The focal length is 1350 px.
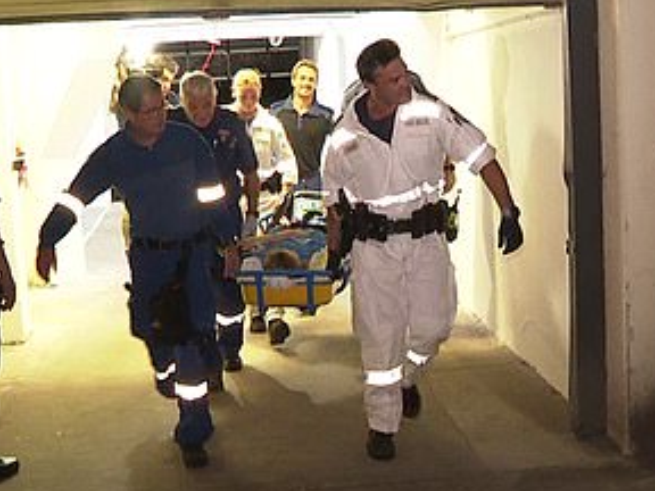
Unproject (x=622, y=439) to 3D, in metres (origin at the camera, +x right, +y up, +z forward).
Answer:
(1.35, -0.89, 6.07)

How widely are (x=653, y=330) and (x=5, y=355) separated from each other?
502 centimetres

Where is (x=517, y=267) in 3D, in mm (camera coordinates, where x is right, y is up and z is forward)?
(1179, -134, 8294)

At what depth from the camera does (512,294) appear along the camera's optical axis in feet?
27.6

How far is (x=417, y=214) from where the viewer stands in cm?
627

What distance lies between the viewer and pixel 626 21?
18.6ft

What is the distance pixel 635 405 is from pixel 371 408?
1234 mm

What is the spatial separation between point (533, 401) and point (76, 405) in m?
2.61

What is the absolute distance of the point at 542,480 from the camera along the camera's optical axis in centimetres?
584

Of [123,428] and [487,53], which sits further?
[487,53]

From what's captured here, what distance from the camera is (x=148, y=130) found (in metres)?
6.40

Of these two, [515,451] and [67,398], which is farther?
[67,398]

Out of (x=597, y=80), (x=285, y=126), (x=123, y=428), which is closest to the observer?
(x=597, y=80)

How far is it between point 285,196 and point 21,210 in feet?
8.41

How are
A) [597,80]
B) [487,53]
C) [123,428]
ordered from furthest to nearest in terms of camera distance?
[487,53] > [123,428] > [597,80]

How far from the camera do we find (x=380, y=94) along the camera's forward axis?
625cm

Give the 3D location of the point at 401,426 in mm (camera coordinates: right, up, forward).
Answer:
(381, -931, 6910)

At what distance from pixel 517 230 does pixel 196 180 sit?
5.00ft

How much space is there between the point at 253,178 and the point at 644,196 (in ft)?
11.1

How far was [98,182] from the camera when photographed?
6.42 m

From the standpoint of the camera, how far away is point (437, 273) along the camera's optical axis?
252 inches

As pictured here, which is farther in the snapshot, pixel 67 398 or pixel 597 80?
pixel 67 398

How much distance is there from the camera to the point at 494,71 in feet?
27.7
